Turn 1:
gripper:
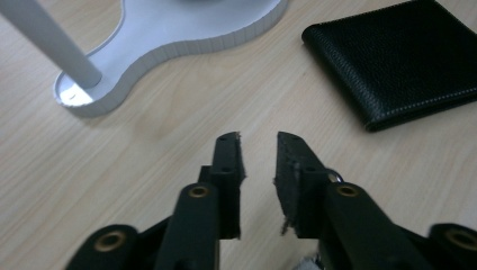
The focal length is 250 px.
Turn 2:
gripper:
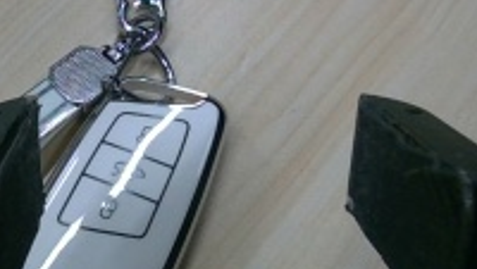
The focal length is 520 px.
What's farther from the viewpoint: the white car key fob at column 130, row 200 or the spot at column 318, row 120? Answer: the spot at column 318, row 120
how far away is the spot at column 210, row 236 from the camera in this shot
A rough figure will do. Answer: approximately 15 centimetres
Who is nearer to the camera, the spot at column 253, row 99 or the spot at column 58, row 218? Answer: the spot at column 58, row 218
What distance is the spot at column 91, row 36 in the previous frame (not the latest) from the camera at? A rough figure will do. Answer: approximately 25 centimetres
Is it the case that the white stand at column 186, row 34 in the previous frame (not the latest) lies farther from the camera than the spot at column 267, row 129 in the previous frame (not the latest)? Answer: yes
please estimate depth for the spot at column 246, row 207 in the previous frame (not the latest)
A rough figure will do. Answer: approximately 15 centimetres
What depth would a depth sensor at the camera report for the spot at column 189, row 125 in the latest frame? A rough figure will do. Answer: approximately 14 centimetres
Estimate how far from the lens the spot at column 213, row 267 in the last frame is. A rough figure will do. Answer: approximately 15 centimetres
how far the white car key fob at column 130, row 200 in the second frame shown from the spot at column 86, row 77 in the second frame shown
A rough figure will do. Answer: approximately 4 centimetres
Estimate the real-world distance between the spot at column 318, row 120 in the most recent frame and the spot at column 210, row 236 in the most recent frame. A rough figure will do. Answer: approximately 5 centimetres
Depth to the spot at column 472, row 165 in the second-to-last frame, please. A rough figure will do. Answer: approximately 15 centimetres
